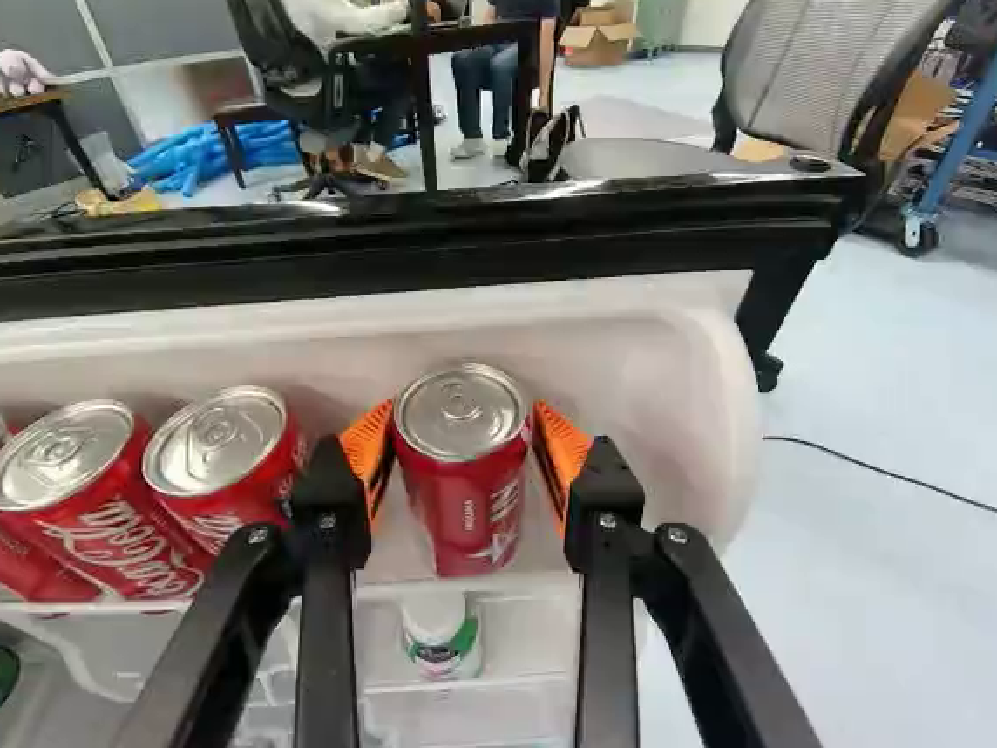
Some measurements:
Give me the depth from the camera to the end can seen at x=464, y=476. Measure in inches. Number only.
6.2
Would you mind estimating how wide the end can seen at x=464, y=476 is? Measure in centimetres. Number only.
5.0
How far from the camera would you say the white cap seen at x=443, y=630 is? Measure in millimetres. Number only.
259
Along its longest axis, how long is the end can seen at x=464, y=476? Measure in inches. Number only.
4.0
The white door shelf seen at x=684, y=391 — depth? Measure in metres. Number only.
0.179
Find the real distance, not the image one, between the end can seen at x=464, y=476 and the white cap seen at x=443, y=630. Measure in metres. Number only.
0.164
